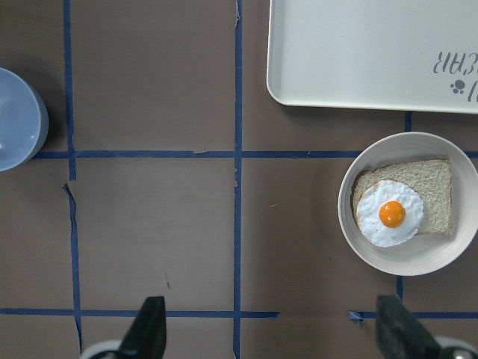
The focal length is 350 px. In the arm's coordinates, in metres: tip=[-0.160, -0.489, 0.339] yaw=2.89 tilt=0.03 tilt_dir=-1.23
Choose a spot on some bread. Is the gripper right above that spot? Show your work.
Bread: pixel (429, 177)
Going straight down, the gripper lands at: (253, 200)
Gap right in the picture ≈ 0.242 m
Gap up in the picture ≈ 0.034 m
Picture right, in the arm's axes = (cos(yaw), sin(yaw)) = (cos(2.89), sin(2.89)) = (-0.969, 0.249)
Picture up, in the arm's axes = (-sin(yaw), cos(yaw)) = (-0.249, -0.969)
Move = gap right × picture right + gap up × picture up = 0.242 × (-0.969, 0.249) + 0.034 × (-0.249, -0.969) = (-0.243, 0.027) m
Target = tip + move = (-0.160, -0.489) + (-0.243, 0.027) = (-0.403, -0.462) m
Length of the move = √((-0.243)² + 0.027²) = 0.244 m
Lined up (within 0.02 m)? 0.244 ≥ 0.02, so no
